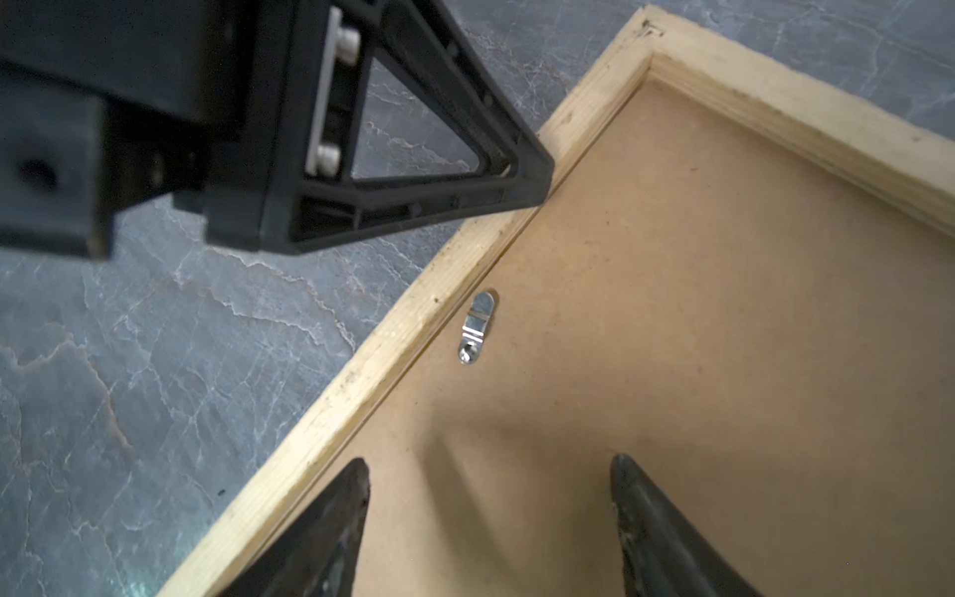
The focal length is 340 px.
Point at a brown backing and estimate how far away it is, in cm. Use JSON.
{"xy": [724, 328], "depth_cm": 10.3}
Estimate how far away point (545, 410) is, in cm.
11.2
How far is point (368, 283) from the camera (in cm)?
14.6
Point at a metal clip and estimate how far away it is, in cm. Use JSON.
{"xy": [482, 307], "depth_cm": 12.3}
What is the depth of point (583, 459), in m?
0.106
